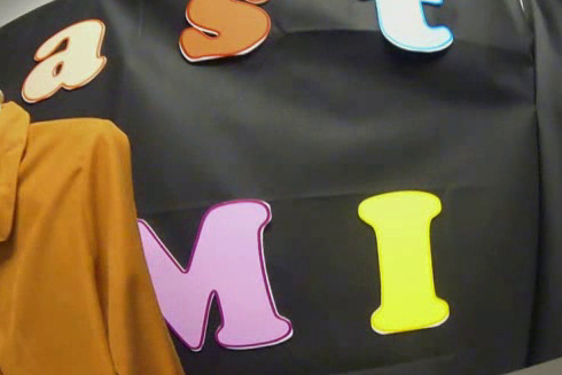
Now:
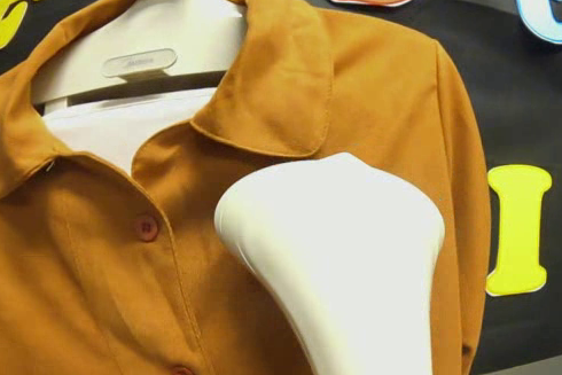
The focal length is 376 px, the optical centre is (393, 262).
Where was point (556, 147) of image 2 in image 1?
[448, 166]
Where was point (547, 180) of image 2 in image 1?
[435, 204]
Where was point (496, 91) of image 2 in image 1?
[363, 118]
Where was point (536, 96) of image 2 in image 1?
[411, 114]
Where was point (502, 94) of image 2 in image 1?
[372, 120]
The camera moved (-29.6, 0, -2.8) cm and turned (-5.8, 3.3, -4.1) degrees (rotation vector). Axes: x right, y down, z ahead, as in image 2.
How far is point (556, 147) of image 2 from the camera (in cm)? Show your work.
Match in image 1: (448, 166)
Lens distortion: too large to triangulate
Estimated depth ~ 79.0 cm
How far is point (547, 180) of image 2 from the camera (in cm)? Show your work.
Match in image 1: (435, 204)
Lens distortion: too large to triangulate
Estimated depth ~ 80.2 cm
